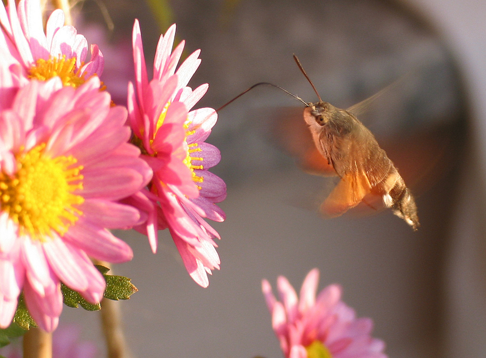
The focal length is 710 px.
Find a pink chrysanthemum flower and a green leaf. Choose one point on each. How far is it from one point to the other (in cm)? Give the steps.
Pink chrysanthemum flower: pixel (176, 154), depth ≈ 13.6 cm
Green leaf: pixel (110, 291), depth ≈ 14.4 cm
Offset across the image ≈ 3.1 cm
Depth offset = 14.4 − 13.6 = 0.8 cm
Total distance = √(offset across the image² + depth offset²) = √(3.1² + 0.8²) = 3.2 cm
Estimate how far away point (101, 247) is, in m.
0.129
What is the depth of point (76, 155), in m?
0.133
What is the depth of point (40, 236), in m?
0.132
